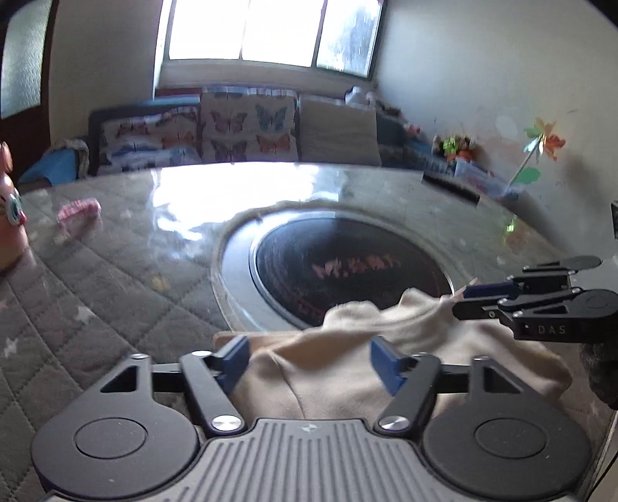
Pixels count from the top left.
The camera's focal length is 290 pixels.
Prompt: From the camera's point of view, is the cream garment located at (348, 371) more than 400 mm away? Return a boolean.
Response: False

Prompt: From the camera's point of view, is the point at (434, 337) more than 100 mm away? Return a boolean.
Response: True

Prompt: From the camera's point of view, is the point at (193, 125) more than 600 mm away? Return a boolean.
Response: True

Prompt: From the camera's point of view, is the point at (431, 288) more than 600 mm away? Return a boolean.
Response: False

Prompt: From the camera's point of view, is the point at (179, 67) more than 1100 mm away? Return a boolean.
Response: True

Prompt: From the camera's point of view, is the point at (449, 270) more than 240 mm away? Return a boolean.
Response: True

